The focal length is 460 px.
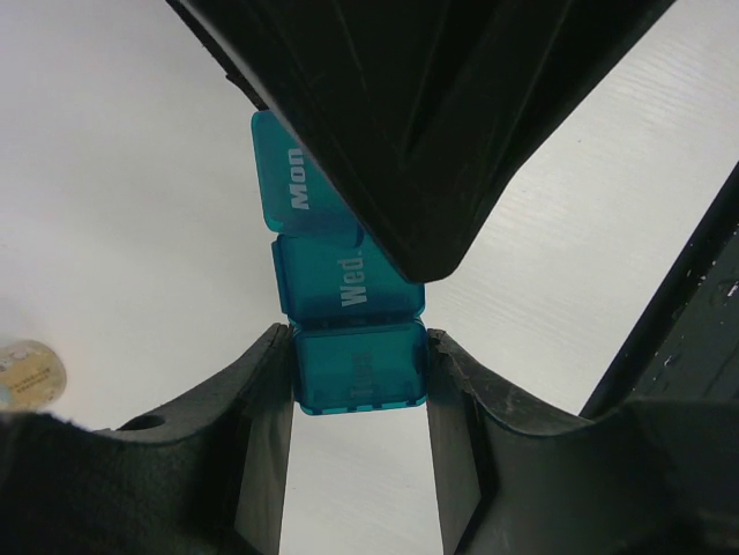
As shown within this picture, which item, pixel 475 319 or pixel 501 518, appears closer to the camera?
pixel 501 518

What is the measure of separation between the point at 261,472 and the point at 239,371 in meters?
0.02

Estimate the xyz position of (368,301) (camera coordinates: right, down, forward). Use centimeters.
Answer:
(0.0, 0.6, 12.4)

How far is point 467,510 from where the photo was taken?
0.278ft

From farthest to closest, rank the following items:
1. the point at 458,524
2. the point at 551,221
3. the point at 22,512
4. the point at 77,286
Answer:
the point at 77,286 → the point at 551,221 → the point at 458,524 → the point at 22,512

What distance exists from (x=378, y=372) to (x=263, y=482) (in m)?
0.05

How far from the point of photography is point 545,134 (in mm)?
73

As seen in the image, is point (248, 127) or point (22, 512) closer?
point (22, 512)

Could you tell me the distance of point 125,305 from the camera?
30.9cm

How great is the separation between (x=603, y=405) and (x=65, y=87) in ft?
1.29

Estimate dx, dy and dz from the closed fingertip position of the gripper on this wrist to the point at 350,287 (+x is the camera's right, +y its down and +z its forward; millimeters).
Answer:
(-2, -16, -27)

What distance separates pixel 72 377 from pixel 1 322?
2.48 inches

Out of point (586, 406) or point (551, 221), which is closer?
point (551, 221)

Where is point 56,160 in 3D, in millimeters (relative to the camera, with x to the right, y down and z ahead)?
(-204, -78, 291)

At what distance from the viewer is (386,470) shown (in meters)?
0.31

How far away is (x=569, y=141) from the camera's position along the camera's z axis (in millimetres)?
255

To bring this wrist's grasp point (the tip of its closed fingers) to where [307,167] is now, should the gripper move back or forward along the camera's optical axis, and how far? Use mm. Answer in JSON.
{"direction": "back", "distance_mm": 39}

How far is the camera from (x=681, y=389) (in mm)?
279

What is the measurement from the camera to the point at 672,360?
0.904 ft

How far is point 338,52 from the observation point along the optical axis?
49 millimetres

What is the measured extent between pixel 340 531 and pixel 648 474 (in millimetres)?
340

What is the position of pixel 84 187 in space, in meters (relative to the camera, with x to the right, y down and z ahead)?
(-0.186, -0.060, 0.293)

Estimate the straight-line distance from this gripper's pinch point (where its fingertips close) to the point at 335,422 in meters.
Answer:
0.18

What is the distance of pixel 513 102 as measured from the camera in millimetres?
66

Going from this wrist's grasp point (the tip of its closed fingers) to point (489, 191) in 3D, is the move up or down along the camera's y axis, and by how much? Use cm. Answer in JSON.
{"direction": "up", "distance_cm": 3.4}

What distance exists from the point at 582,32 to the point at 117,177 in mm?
299

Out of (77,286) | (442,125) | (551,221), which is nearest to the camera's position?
(442,125)
